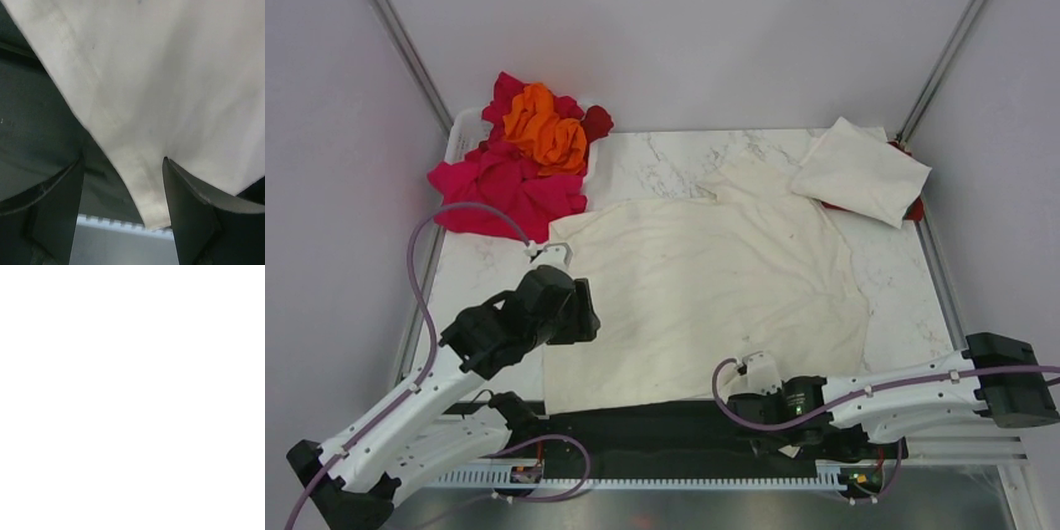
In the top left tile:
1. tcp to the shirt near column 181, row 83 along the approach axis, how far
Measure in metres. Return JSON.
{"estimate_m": 0.024}
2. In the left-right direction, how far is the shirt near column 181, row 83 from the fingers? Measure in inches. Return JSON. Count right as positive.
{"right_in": 1.4}
